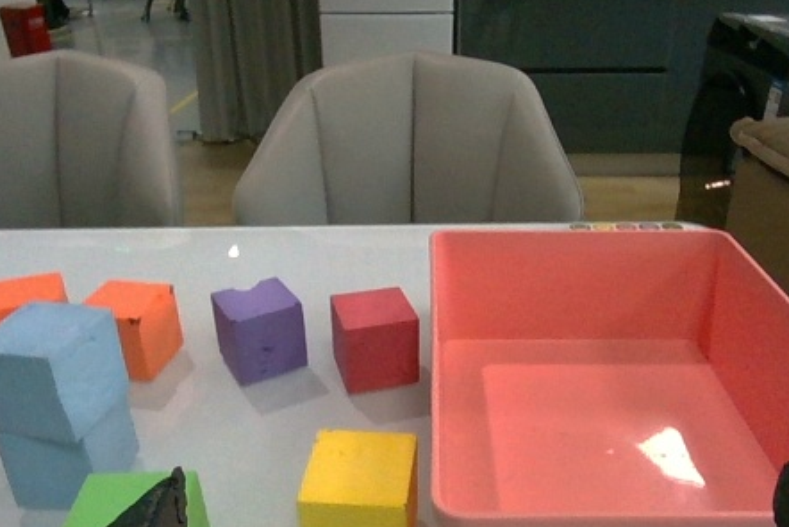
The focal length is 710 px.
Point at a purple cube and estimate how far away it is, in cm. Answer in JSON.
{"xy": [259, 322], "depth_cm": 56.1}
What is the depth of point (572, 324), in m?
0.62
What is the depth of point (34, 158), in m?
1.12
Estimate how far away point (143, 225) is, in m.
1.03
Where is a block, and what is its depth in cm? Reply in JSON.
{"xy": [359, 486], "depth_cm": 38.5}
